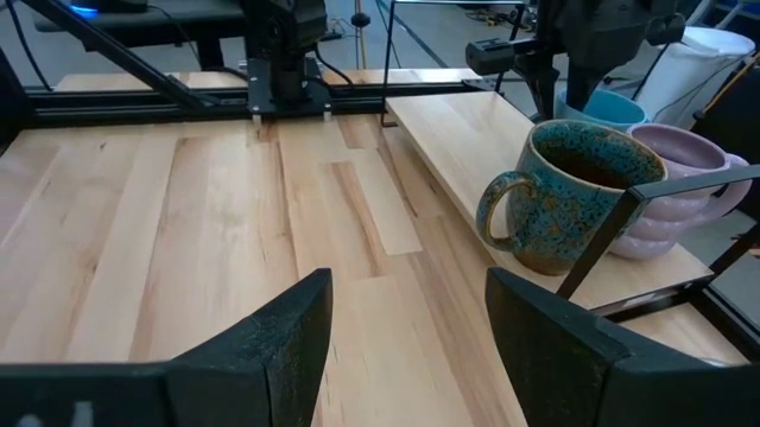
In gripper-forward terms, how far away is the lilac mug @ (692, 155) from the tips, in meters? 0.237 meters
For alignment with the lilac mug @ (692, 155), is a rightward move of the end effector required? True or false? true
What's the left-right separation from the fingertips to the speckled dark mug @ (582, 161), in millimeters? 172 millimeters to the right
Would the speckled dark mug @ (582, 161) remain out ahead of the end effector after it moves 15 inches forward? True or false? false
